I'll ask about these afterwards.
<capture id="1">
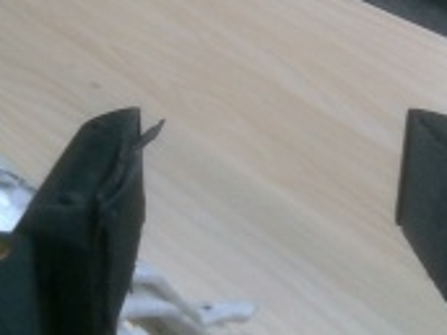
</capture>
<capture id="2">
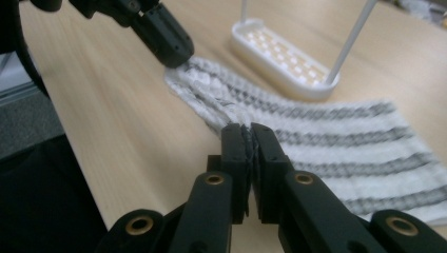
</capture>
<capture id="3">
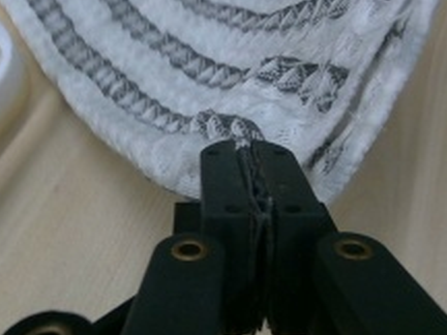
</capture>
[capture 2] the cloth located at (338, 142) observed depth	24 cm
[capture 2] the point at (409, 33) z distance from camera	39 cm
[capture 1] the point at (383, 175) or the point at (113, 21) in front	the point at (383, 175)
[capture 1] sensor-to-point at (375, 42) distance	43 cm
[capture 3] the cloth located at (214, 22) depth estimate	24 cm
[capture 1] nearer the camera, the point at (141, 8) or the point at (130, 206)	the point at (130, 206)
